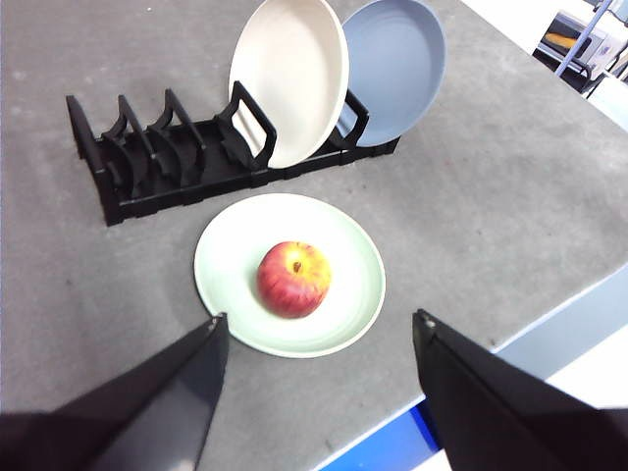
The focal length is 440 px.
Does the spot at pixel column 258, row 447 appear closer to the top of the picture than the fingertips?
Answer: no
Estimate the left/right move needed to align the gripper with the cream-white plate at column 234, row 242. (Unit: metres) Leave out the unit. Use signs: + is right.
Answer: -0.095
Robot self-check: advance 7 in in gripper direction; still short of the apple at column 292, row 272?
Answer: yes
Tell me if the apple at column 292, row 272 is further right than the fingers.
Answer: no
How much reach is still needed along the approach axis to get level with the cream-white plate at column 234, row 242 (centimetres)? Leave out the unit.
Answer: 33.6
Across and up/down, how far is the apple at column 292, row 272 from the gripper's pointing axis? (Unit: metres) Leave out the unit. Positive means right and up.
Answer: (-0.026, -0.102)
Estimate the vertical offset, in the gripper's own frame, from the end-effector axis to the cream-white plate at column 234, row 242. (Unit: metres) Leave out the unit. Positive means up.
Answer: -0.105
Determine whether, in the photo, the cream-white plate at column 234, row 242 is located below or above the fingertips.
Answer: above
